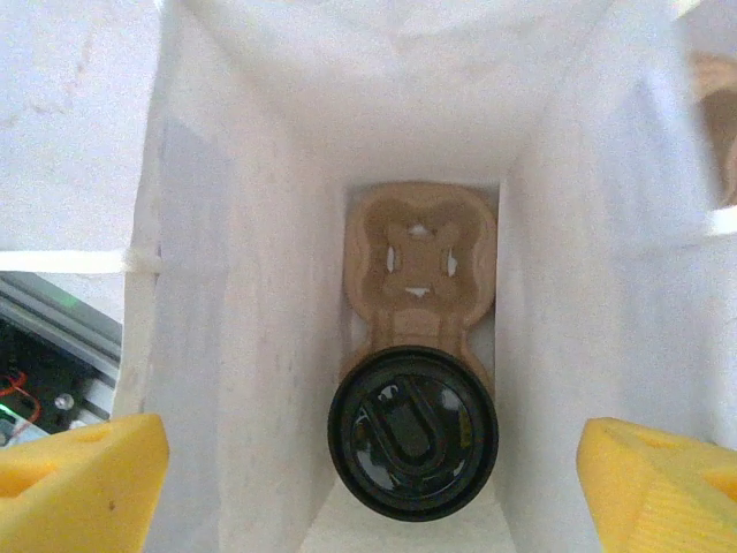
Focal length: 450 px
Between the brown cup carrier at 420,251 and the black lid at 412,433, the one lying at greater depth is the brown cup carrier.
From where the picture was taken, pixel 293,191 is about 23.1 cm away.
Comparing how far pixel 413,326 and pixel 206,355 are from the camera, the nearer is pixel 206,355.
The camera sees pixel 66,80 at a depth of 42.8 cm.
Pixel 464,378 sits 22.4 cm from the camera.
